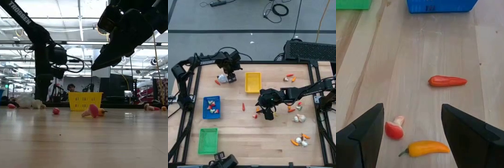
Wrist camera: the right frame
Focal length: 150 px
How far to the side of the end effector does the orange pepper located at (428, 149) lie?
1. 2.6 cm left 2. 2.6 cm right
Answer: 2
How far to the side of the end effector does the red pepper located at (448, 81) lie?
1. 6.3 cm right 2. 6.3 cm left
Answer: 1
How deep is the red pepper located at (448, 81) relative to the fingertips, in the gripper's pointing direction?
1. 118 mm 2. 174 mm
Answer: 1
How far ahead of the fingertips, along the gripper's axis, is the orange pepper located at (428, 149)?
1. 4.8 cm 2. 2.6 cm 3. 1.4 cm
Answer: 1
